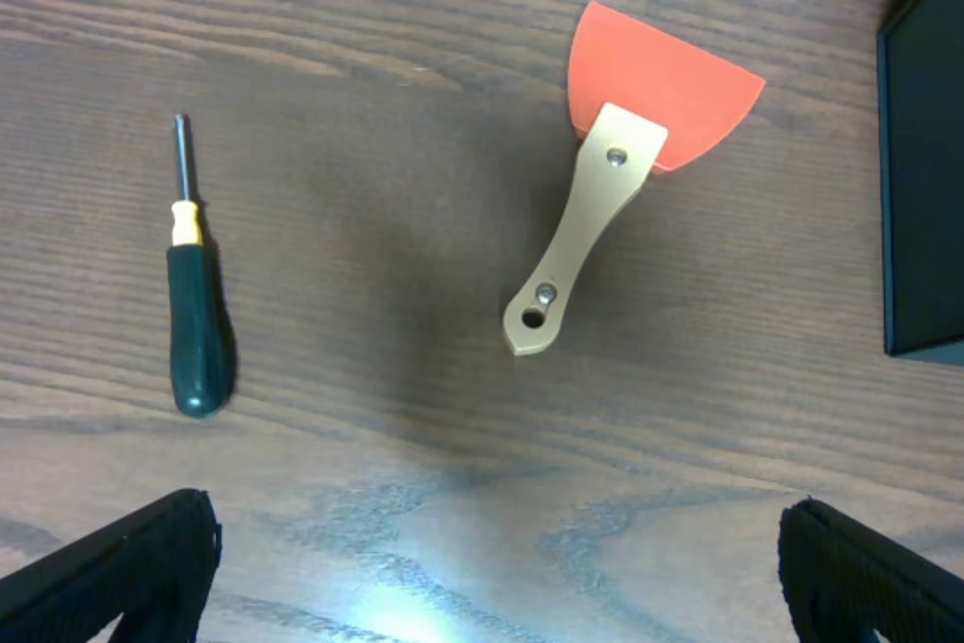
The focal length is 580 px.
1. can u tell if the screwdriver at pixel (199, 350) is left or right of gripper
Left
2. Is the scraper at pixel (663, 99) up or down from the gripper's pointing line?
Up
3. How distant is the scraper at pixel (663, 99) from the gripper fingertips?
25.2 centimetres
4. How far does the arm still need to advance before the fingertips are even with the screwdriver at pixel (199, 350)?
14.4 centimetres
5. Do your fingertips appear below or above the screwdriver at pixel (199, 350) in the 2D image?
Below
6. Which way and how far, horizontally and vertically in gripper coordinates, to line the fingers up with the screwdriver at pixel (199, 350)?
Left 12.8 centimetres, then down 4.7 centimetres
